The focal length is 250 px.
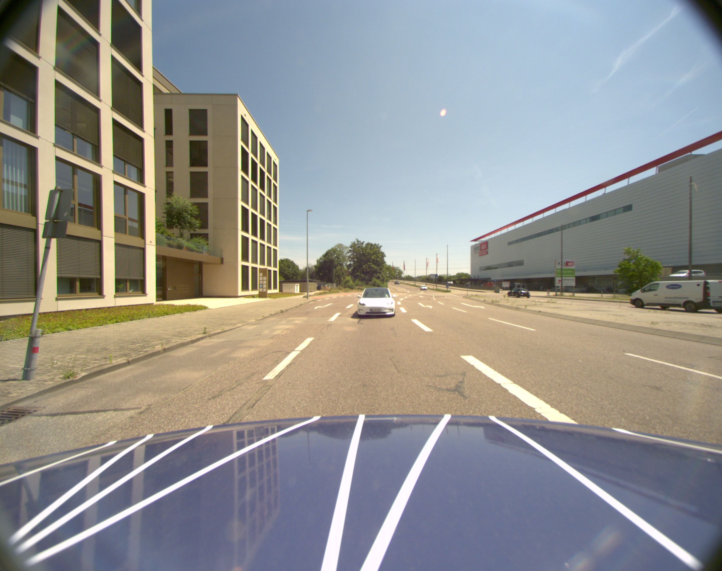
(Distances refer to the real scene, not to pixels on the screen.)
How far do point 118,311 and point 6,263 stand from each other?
4009 mm

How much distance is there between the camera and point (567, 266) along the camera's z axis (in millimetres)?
40587

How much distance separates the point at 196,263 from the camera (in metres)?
28.0

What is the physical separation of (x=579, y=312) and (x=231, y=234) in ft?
103

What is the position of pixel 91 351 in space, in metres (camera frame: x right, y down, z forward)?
(-7.17, 1.68, 6.71)

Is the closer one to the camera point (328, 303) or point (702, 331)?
point (702, 331)

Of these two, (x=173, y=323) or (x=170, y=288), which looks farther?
(x=170, y=288)

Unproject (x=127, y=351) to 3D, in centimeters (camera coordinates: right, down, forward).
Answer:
(-627, 169, 676)

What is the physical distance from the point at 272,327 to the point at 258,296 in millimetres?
21488

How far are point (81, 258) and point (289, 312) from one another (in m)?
10.7

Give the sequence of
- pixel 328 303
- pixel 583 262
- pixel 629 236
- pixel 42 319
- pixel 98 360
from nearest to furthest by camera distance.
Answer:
pixel 98 360
pixel 42 319
pixel 328 303
pixel 629 236
pixel 583 262

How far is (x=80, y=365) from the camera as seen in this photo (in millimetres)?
5659

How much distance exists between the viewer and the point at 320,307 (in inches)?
740

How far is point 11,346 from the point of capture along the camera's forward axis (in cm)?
704

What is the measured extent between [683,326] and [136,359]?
1650 centimetres

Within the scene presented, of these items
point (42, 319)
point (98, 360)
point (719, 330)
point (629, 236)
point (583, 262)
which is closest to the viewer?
point (98, 360)

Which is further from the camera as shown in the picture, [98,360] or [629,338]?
[629,338]

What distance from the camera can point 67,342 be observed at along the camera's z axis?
300 inches

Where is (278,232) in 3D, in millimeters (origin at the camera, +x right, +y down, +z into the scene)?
(-14080, -9372, 42424)

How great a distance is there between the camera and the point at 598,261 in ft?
239

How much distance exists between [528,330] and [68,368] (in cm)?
1262

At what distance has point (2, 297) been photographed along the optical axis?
32.7 ft

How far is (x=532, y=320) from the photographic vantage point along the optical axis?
37.2 feet
